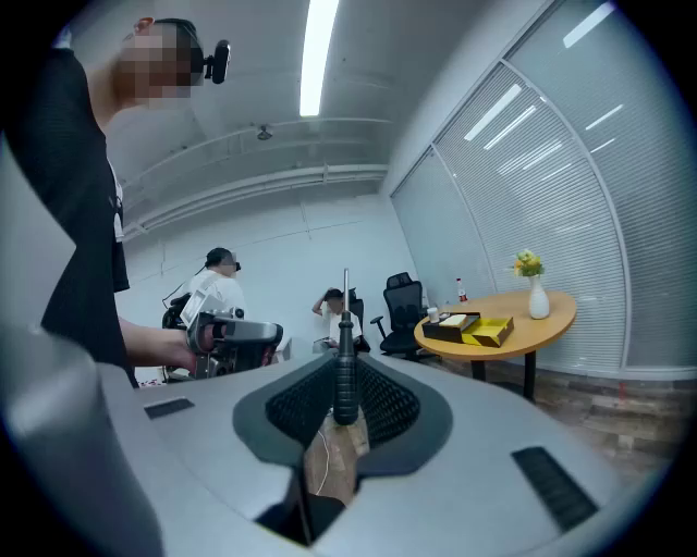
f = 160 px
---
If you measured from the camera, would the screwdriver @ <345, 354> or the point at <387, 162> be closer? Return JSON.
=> {"estimate": "screwdriver @ <345, 354>"}
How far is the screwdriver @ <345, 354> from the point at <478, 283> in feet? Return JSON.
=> {"estimate_ft": 6.0}
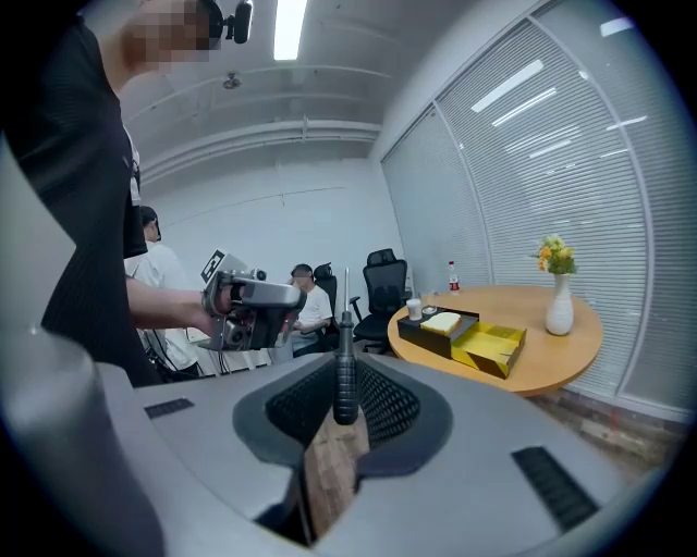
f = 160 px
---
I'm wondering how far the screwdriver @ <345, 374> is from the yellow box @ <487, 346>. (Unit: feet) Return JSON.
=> {"estimate_ft": 1.9}
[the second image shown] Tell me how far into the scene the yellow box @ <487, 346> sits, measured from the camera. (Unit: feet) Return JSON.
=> {"estimate_ft": 1.4}
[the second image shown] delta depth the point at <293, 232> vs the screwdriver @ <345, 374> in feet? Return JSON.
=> {"estimate_ft": 5.9}
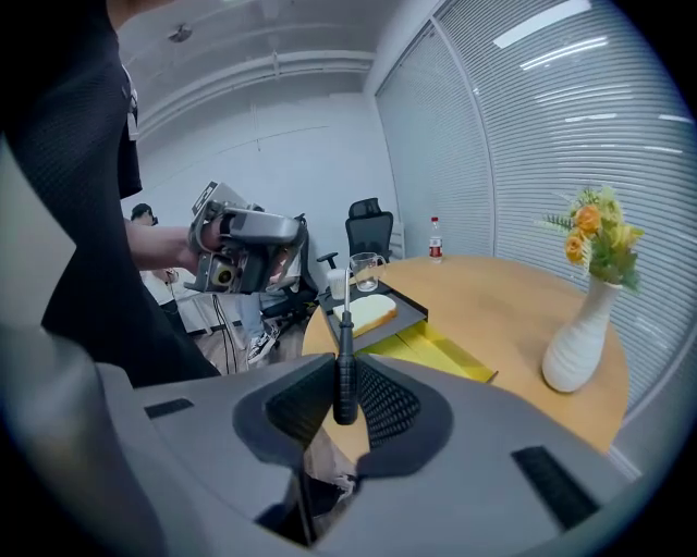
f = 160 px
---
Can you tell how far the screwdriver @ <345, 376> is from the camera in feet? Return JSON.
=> {"estimate_ft": 0.3}
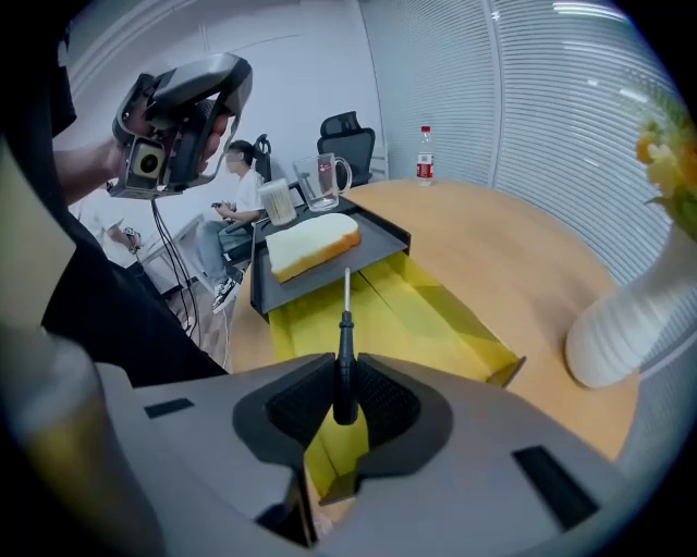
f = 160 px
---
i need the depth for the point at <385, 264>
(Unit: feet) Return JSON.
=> {"estimate_ft": 0.9}
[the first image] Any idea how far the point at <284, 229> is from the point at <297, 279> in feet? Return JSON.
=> {"estimate_ft": 2.6}
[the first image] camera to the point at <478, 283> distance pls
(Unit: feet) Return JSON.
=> {"estimate_ft": 4.6}
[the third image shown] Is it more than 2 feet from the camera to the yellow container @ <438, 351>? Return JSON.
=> {"estimate": false}
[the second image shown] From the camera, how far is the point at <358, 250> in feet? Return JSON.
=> {"estimate_ft": 6.9}
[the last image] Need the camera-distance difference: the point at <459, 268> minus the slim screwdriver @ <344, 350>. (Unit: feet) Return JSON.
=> {"estimate_ft": 0.5}
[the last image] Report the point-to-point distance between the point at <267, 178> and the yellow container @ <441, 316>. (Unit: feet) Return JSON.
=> {"estimate_ft": 4.3}
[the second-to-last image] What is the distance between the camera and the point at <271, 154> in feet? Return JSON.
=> {"estimate_ft": 4.8}
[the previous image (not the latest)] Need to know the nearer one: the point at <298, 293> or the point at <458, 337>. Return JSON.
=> {"estimate": "point at <458, 337>"}
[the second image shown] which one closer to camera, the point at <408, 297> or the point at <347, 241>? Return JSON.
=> {"estimate": "point at <408, 297>"}
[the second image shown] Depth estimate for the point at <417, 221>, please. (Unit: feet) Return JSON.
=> {"estimate_ft": 5.7}
